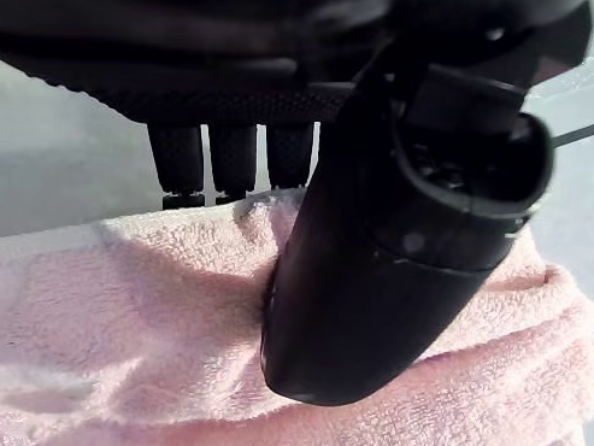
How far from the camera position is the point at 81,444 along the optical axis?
0.407ft

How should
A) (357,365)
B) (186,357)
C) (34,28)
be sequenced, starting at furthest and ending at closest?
(186,357), (357,365), (34,28)

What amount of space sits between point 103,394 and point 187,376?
31 millimetres

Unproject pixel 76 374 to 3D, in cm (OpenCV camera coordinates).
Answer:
(-6.6, 4.5, 10.6)

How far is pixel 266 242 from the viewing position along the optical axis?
99mm

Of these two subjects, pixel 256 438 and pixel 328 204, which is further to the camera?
pixel 256 438

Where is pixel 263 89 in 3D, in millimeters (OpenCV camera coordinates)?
(-6, -23, 63)

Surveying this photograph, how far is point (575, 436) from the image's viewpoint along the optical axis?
12.7cm

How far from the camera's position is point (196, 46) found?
0.051m

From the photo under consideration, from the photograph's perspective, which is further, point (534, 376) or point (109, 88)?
point (534, 376)

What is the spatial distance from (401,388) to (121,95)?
0.373ft

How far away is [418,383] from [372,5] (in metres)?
0.111

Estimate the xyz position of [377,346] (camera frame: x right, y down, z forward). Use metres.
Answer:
(0.016, 0.024, 0.070)

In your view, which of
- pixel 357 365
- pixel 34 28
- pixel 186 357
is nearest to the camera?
pixel 34 28

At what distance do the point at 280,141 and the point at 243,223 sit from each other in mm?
26

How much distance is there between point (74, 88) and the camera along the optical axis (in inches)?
2.47

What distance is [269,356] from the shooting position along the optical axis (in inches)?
3.41

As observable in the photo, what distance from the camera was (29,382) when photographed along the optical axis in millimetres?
108

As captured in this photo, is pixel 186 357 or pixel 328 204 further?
pixel 186 357

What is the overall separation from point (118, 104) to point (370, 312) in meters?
0.063

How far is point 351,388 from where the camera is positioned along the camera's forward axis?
0.083 metres

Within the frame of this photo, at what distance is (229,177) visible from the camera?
11.5 cm

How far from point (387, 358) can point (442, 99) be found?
0.160 feet
